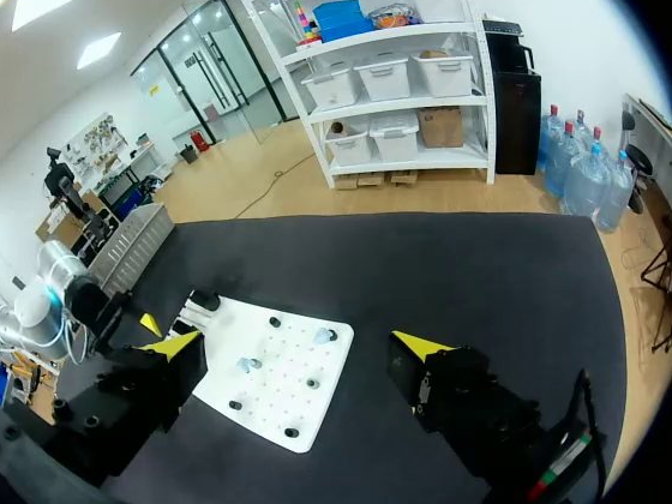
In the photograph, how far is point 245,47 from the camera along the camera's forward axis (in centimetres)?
238.3

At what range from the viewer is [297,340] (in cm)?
29.1

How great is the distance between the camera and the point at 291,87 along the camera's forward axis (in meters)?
1.264

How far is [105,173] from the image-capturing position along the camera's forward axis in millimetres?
2637

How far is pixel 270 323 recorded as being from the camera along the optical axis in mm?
303

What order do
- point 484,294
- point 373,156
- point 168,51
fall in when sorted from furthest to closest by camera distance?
point 168,51, point 373,156, point 484,294

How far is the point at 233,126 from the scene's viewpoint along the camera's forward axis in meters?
3.565

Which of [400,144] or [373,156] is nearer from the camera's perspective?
[400,144]

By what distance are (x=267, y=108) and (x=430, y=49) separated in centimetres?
266.7

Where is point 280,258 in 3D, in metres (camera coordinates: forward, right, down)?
(0.401, -0.089, 0.011)

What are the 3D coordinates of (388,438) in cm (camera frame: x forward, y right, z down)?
(19.4, 5.6, 18.0)

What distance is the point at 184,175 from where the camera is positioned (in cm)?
326.6

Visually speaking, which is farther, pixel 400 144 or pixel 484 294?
pixel 400 144

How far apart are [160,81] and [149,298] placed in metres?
4.603

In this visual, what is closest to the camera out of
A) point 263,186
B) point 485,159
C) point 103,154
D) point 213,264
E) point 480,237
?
point 480,237

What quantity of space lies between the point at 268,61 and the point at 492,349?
3700mm

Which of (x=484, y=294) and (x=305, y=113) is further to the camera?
(x=305, y=113)

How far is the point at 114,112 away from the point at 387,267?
197.37 inches

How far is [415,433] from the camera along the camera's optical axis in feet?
0.622

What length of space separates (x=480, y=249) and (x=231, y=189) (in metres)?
2.497

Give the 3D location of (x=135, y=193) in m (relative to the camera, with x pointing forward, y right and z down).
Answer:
(2.858, -2.982, -0.880)

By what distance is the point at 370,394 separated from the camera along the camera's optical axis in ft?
0.758

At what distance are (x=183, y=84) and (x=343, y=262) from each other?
4495 millimetres
